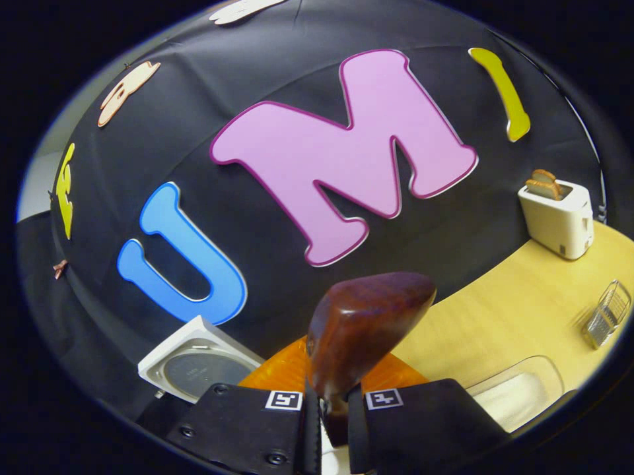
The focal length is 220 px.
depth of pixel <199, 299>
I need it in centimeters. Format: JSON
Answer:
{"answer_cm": 37.6}
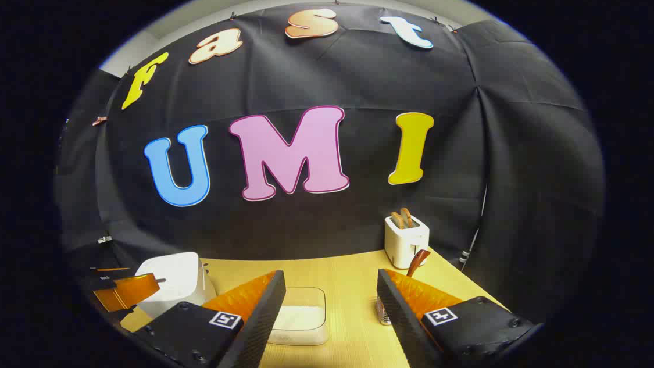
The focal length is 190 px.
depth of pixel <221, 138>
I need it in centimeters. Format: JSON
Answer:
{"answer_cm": 50.8}
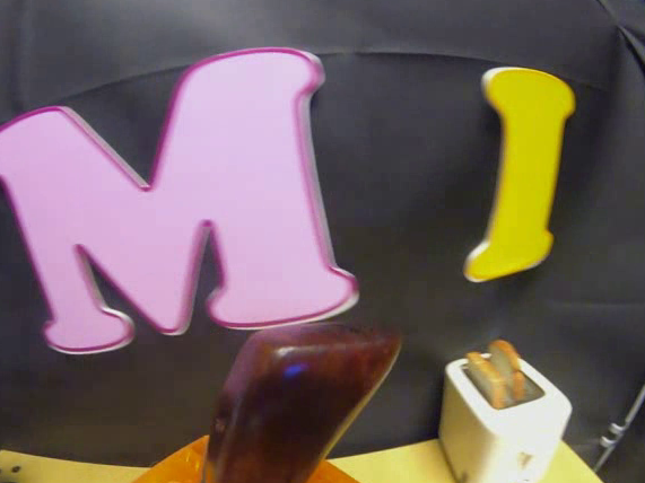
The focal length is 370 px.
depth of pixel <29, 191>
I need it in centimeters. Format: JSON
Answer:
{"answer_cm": 26.7}
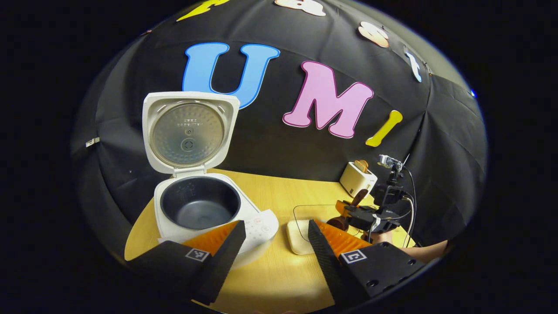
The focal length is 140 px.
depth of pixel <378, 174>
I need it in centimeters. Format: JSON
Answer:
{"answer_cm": 82.5}
